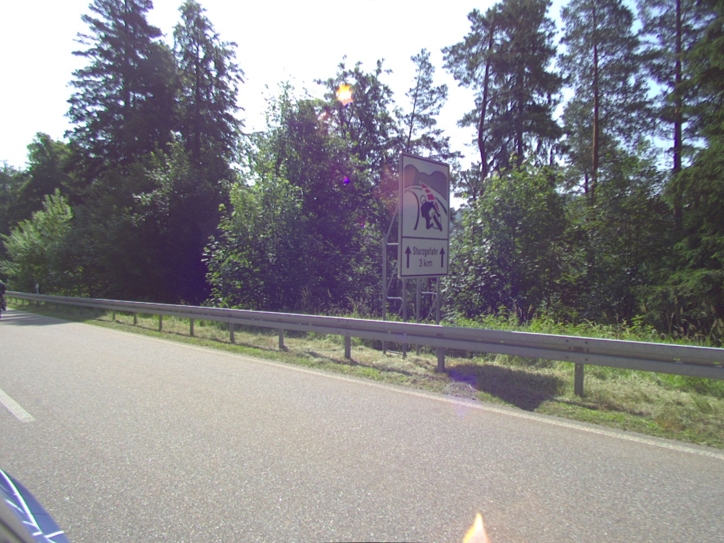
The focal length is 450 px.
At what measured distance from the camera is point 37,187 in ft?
214

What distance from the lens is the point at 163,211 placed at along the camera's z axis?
23.9 metres

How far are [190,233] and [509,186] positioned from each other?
16.6 m

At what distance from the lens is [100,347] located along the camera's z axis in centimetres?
1026

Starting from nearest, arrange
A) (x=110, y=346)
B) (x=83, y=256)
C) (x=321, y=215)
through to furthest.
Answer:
(x=110, y=346) < (x=321, y=215) < (x=83, y=256)

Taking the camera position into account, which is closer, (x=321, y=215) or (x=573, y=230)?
(x=573, y=230)

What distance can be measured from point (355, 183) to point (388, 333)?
46.6 feet

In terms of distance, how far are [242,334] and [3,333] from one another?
24.6 ft

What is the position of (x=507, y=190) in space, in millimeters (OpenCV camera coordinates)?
(4569, -2468, 14038)

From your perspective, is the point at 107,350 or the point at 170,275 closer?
the point at 107,350

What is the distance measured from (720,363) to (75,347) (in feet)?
38.3

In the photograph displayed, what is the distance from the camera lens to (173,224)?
2389cm

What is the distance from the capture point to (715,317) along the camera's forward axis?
39.6ft

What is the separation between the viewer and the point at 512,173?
16.1m

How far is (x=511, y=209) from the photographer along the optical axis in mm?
15029

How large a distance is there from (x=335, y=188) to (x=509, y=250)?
938 centimetres

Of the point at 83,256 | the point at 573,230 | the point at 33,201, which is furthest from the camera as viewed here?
the point at 33,201

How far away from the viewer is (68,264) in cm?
2811

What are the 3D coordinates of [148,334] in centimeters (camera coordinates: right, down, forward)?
(-586, 168, 1264)

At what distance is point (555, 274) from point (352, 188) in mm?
10576

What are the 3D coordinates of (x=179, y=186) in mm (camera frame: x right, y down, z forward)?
(-9866, -4511, 24887)

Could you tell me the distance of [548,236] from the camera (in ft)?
45.7

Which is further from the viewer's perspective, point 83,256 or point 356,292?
point 83,256
